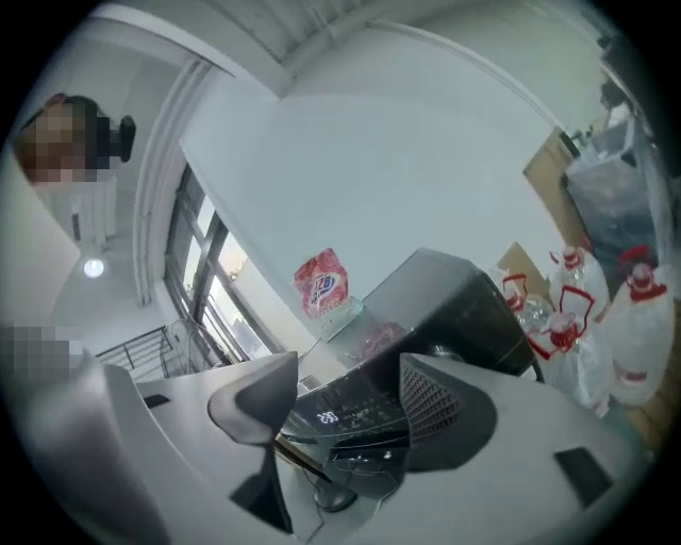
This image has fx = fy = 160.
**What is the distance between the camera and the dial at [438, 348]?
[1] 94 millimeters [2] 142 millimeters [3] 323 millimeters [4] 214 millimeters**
2

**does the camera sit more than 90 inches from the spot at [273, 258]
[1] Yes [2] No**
2

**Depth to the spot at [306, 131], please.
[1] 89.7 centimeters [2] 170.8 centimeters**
1

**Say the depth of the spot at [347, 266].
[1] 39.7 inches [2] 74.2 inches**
1

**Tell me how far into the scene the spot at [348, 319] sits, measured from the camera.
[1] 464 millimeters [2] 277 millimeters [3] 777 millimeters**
1

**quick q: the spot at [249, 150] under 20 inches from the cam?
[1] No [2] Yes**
1

